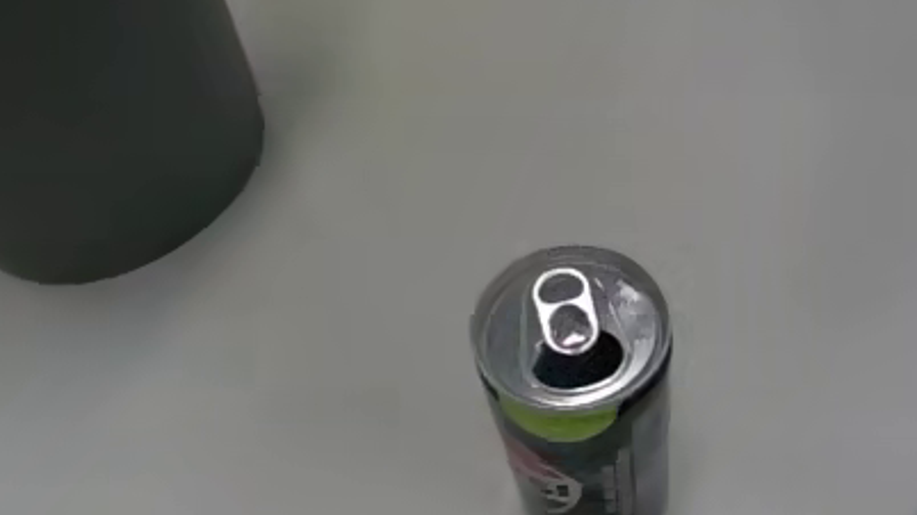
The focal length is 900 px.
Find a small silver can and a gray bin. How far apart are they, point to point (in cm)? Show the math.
Small silver can: pixel (573, 402), depth ≈ 22.2 cm
Gray bin: pixel (76, 44), depth ≈ 32.1 cm
Gap across the image ≈ 21.4 cm
Depth gap = 32.1 - 22.2 = 9.9 cm
Distance = √(gap across the image² + depth gap²) = √(21.4² + 9.9²) = 23.6 cm
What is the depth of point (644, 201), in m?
0.39
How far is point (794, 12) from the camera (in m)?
0.43
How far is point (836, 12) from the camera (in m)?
0.43
